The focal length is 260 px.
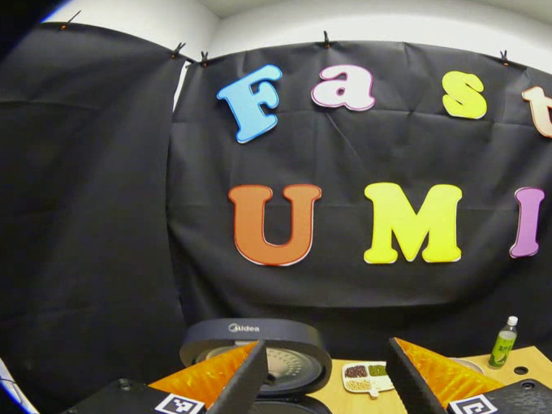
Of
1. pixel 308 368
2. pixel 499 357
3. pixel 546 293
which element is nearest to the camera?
pixel 308 368

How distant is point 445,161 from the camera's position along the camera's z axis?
2.268 ft

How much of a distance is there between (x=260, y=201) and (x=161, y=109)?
56.8 cm

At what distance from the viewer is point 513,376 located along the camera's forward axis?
1.021 ft

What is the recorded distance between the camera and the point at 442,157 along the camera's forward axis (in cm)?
69.4

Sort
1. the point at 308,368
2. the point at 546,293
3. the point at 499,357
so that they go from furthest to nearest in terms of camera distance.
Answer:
the point at 546,293
the point at 499,357
the point at 308,368

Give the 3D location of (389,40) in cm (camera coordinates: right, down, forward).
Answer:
(38.5, -77.7, 76.2)

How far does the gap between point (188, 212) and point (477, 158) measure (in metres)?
1.03

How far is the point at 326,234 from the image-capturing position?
800mm

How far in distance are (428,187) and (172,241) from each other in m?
0.91

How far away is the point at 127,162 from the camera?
0.75 metres

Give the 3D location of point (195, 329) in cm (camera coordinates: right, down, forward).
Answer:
(-10.7, 16.2, 27.2)

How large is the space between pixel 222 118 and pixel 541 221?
1.22 metres

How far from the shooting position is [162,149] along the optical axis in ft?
2.88

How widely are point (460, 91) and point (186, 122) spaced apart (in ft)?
3.37

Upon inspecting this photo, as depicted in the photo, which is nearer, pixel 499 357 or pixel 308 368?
pixel 308 368

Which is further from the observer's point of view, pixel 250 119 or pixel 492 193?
pixel 250 119

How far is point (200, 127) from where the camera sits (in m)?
0.93

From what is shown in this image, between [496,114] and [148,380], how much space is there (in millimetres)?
1649

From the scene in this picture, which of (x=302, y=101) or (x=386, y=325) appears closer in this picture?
(x=386, y=325)

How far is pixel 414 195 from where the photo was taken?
0.73 metres

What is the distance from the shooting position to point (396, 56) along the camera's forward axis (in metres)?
0.74

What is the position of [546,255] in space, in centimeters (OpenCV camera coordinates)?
(89.1, 15.9, 49.1)
